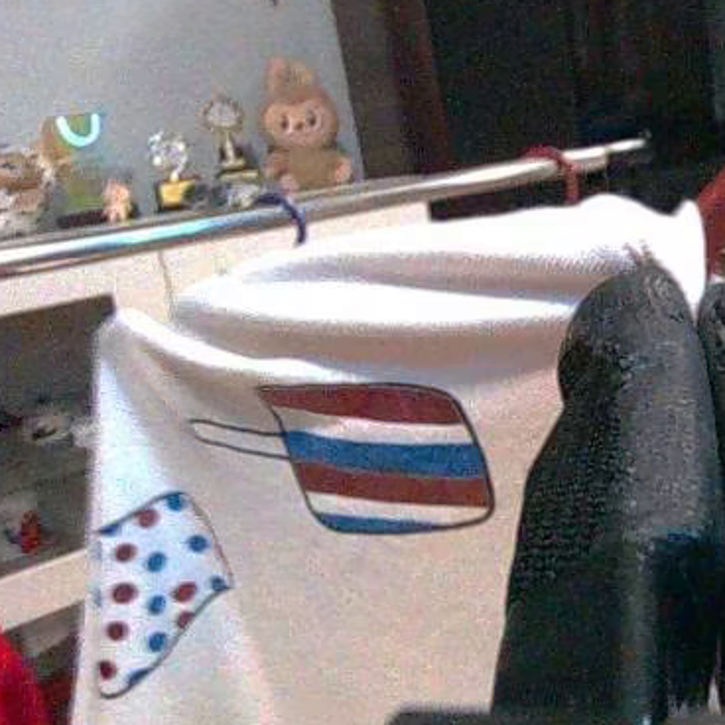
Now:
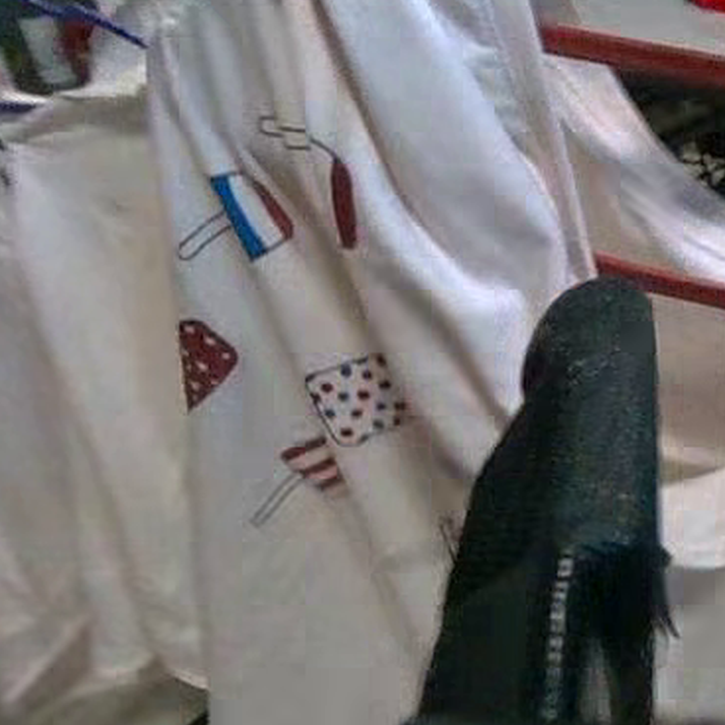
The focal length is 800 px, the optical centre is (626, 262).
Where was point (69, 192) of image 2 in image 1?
hidden
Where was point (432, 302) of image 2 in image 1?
out of view
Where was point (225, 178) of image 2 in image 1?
hidden
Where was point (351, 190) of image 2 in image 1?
hidden
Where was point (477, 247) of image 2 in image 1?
out of view
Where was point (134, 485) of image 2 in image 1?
out of view
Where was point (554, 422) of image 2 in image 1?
on the gripper
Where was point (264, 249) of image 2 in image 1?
hidden
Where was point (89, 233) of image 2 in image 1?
hidden
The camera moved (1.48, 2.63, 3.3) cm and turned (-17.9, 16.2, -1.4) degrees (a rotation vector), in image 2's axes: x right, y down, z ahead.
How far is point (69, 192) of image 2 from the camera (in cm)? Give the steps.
Match in image 1: hidden, so can't triangulate
Depth ≈ 51.2 cm
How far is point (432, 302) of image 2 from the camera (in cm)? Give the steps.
Match in image 1: out of view, so can't triangulate
Depth ≈ 22.1 cm
